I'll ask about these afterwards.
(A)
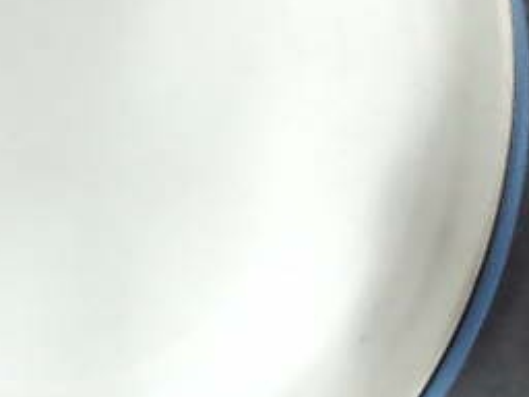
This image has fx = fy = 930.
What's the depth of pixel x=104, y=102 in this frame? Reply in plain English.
It's about 21.3 cm away.
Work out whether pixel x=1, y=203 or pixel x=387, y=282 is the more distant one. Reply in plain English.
Pixel x=1, y=203 sits farther back.
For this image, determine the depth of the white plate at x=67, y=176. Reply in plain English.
Looks like 21.3 cm.
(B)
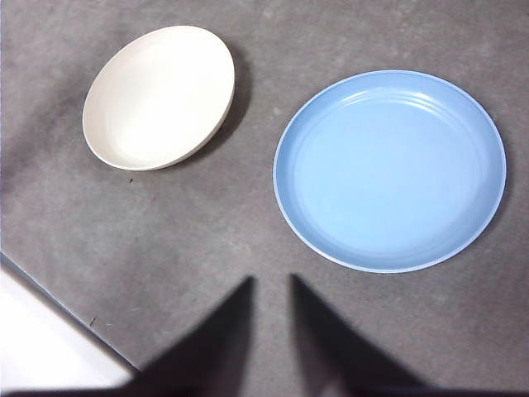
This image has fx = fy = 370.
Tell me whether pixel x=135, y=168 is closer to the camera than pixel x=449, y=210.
no
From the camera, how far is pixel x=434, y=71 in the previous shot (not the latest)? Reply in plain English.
About 18.7 cm from the camera.
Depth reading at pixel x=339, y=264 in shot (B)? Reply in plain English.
Close to 34.1 cm.
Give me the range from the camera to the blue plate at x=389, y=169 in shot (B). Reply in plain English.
That's 35.5 cm.
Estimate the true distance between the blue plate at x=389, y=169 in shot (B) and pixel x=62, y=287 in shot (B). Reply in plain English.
Around 36.7 cm.
